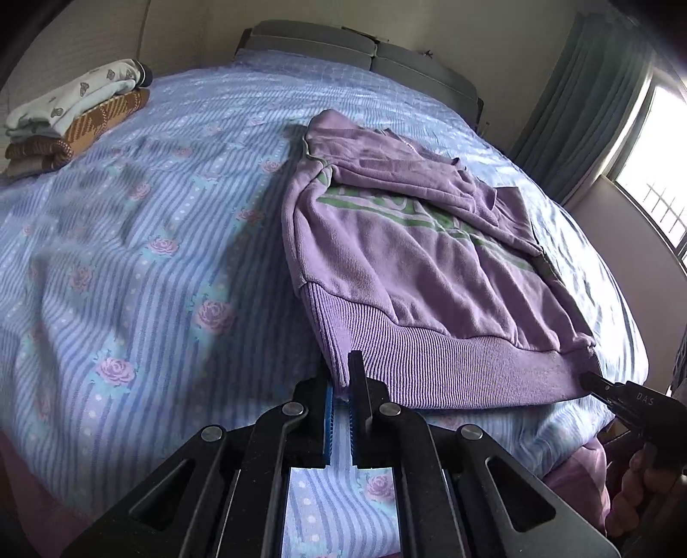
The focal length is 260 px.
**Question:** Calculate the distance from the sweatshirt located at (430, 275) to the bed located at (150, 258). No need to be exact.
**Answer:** 198 mm

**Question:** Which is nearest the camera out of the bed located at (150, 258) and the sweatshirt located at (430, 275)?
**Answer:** The bed

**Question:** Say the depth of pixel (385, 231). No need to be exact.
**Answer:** 214 mm

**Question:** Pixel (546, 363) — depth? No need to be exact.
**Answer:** 183 mm

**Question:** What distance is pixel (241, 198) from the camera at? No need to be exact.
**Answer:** 191 mm

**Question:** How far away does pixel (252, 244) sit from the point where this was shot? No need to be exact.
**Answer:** 168 mm

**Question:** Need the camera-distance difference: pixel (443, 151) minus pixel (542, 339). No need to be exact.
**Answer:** 230 mm

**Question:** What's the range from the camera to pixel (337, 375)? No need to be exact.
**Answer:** 111 mm

